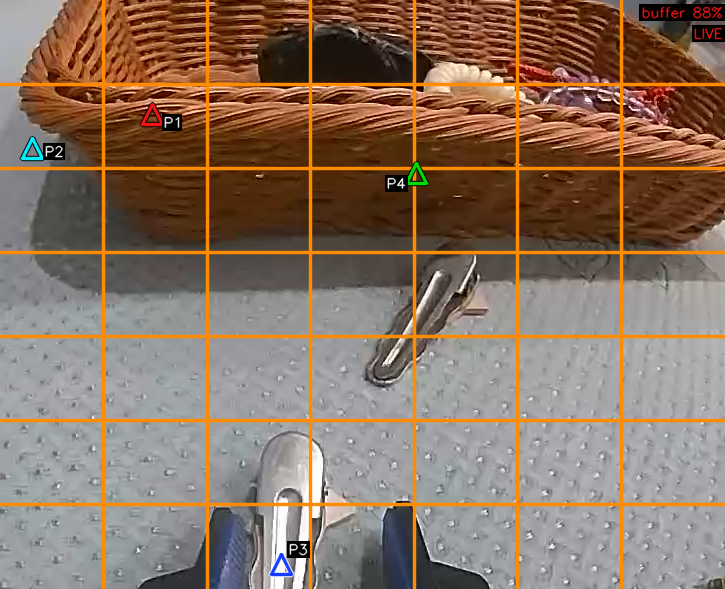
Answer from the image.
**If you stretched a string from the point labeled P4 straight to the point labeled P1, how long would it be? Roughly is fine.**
About 8 centimetres

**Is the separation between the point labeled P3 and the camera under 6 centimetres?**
No

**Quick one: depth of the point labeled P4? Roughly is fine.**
About 18 centimetres

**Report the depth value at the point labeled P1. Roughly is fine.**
About 13 centimetres

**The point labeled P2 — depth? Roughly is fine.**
About 23 centimetres

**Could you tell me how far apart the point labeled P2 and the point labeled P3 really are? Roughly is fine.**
About 21 centimetres

